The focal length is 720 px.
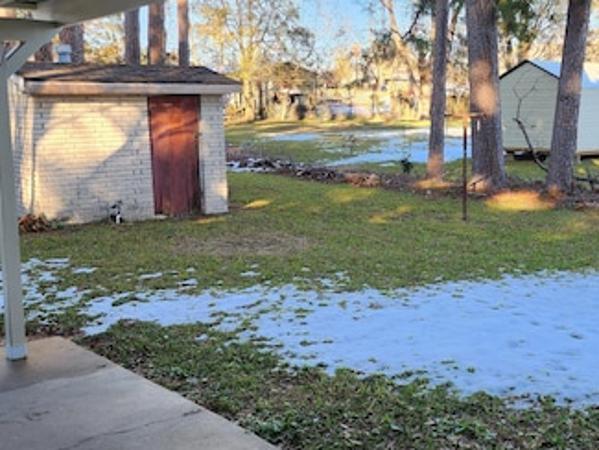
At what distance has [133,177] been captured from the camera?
11838mm

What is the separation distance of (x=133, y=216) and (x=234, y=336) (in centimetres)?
641

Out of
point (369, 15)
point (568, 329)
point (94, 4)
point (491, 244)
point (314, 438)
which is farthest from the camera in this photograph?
point (369, 15)

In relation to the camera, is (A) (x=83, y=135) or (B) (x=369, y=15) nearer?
(A) (x=83, y=135)

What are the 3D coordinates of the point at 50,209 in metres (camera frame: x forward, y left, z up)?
(11.30, 3.67, 0.23)

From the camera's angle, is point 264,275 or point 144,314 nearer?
point 144,314

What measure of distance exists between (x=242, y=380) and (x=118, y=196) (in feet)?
24.5

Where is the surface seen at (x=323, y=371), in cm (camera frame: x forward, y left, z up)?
(506, -18, -103)

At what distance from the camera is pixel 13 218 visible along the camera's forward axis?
17.4 ft

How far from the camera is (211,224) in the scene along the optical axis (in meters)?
11.5

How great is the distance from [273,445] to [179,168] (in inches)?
348

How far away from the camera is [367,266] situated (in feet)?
27.4

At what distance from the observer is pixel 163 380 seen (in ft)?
16.3

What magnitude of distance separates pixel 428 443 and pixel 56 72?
30.7 ft

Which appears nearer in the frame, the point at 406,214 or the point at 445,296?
the point at 445,296

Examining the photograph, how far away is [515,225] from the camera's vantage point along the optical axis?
1074 centimetres

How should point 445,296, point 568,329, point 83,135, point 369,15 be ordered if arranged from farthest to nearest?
1. point 369,15
2. point 83,135
3. point 445,296
4. point 568,329

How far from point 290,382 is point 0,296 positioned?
378 centimetres

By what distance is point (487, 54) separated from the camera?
532 inches

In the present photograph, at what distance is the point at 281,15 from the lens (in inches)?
1298

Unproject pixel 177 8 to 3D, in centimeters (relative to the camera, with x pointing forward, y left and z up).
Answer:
(2540, 407, 739)

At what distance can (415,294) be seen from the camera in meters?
7.14

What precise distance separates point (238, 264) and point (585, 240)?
15.4 ft
